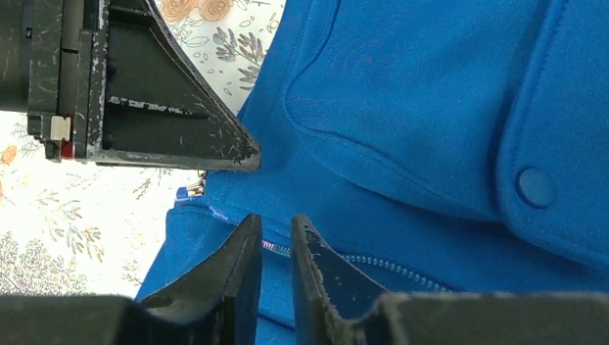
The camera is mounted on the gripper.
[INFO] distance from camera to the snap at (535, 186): 155 mm
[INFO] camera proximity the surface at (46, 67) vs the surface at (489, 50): the surface at (46, 67)
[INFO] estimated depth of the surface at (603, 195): 152 mm
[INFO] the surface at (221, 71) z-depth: 285 mm
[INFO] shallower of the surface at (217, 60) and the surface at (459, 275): the surface at (459, 275)
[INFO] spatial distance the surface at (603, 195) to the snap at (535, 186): 22 mm
